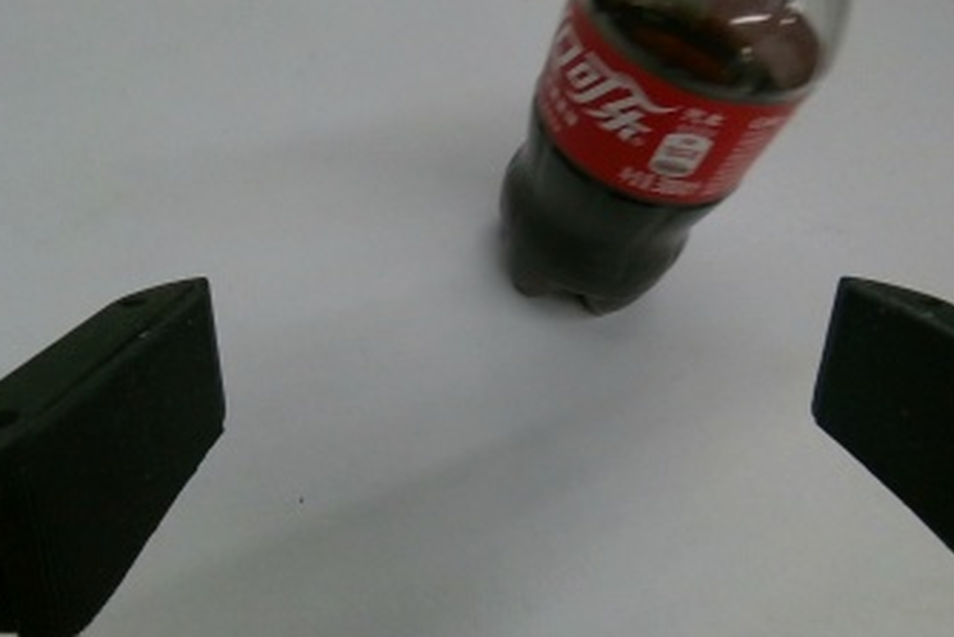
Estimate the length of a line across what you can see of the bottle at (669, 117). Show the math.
Physical size ≈ 5.5 cm
Edge pixels: (544, 72), (762, 151)
Size in the image = sqrt((762 - 544)^2 + (151 - 72)^2) = 232 px
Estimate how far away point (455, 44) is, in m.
0.27
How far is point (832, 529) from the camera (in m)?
0.19
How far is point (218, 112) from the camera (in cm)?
22.6
